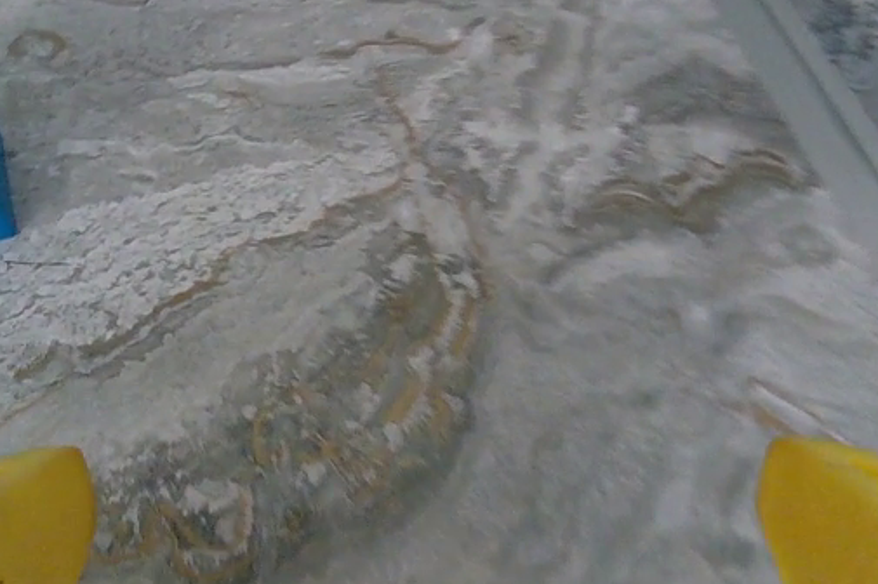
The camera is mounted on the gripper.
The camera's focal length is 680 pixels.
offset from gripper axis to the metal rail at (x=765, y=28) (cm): 14 right, 2 up
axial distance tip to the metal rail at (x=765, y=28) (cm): 22
